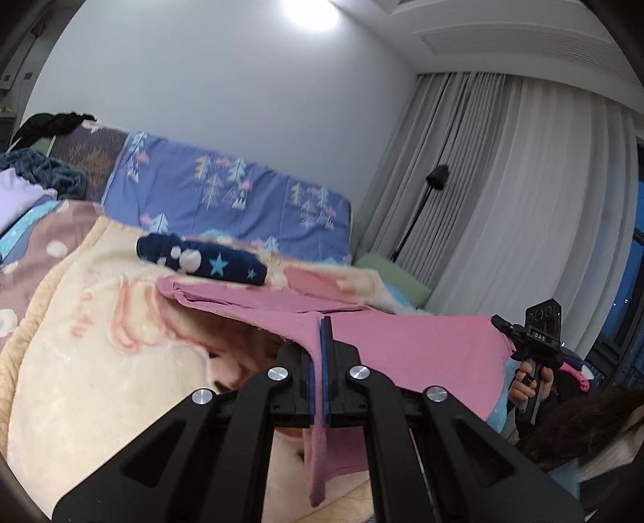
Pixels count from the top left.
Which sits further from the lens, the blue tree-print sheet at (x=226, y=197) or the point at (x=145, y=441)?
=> The blue tree-print sheet at (x=226, y=197)
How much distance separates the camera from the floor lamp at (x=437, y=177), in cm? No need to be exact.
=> 129 cm
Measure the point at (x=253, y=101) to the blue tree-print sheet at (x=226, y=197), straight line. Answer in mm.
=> 631 mm
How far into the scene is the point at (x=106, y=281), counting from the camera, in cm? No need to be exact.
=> 36 cm
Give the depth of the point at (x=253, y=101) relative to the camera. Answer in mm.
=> 1219 mm
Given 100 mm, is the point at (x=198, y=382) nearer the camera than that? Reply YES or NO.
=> NO
